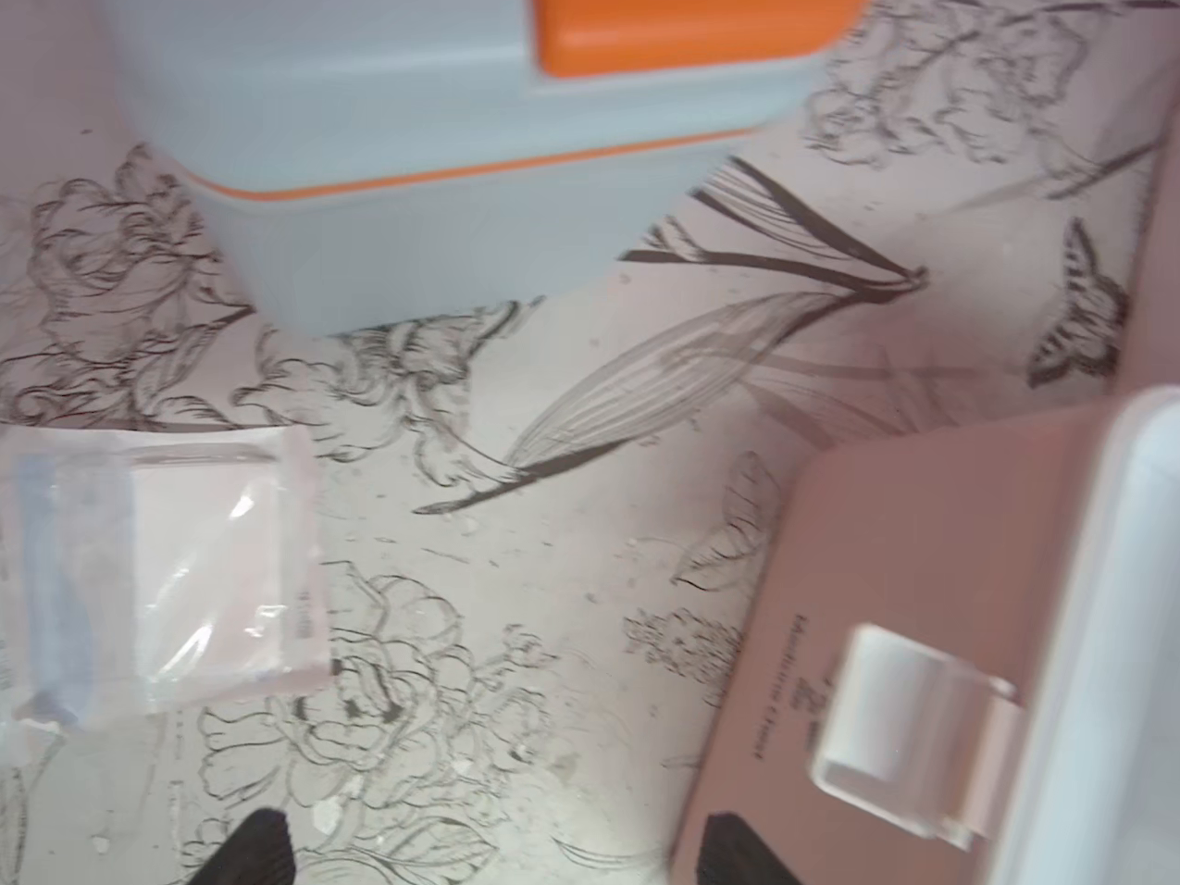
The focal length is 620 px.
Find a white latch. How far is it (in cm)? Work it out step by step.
Pixel: (921, 731)
Opposite edges: (891, 821), (947, 653)
Size in pixels = √((947 - 891)² + (821 - 653)²) = 177 px
Physical size ≈ 4.7 cm
Distance from the camera = focal length · physical size / size in pixels = 620 · 4.7 / 177 = 16.5 cm
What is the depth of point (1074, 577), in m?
0.162
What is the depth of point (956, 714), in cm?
17.4
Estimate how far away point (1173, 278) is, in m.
0.315
